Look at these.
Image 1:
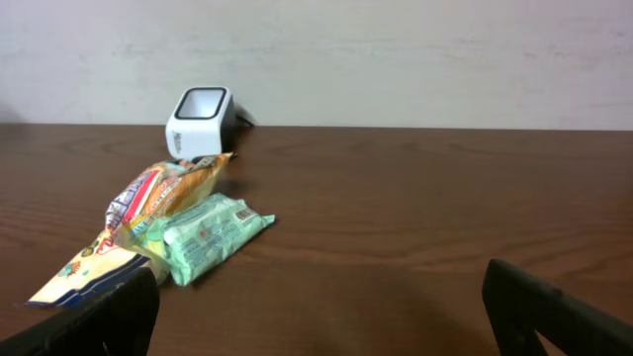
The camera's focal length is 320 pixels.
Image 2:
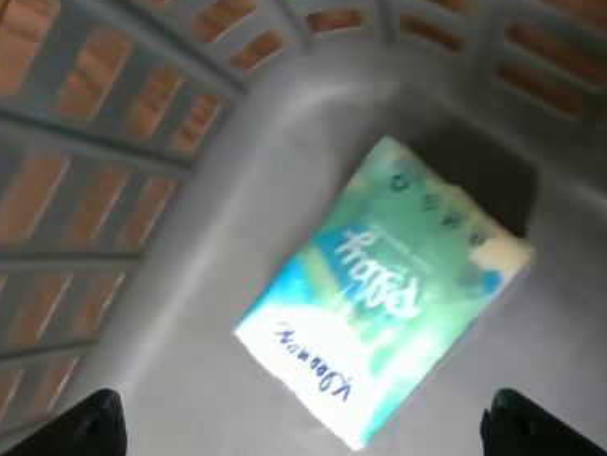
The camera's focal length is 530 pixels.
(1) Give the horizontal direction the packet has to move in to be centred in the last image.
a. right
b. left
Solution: b
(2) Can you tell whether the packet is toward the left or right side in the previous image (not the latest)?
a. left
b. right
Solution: a
